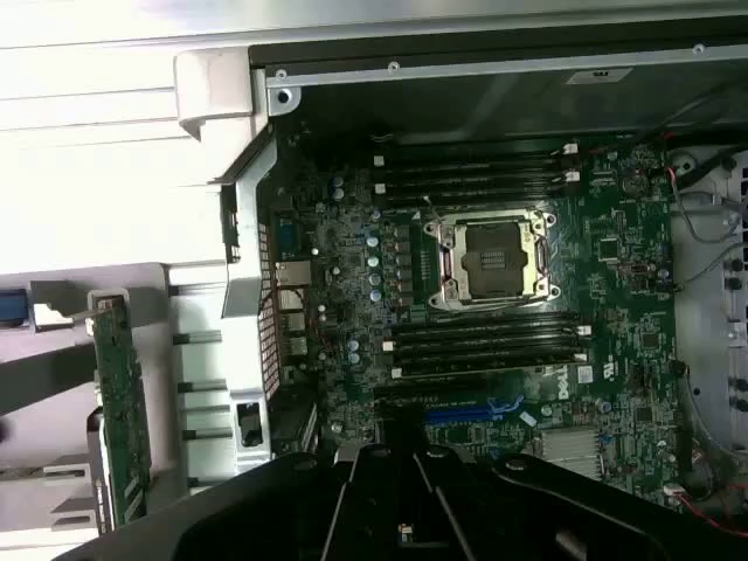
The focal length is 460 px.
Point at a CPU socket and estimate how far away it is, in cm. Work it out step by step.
Position in the image: (494, 256)
Opposite edges: (439, 263), (548, 256)
Size in the image = √((548 − 439)² + (263 − 256)²) = 109 px
Physical size ≈ 8.4 cm
Distance = focal length × physical size / size in the image = 460 × 8.4 / 109 = 35.4 cm
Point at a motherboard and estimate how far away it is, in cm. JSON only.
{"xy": [482, 285], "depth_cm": 35.3}
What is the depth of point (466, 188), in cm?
35.1
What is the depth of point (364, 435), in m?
0.358
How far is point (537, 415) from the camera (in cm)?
36.0
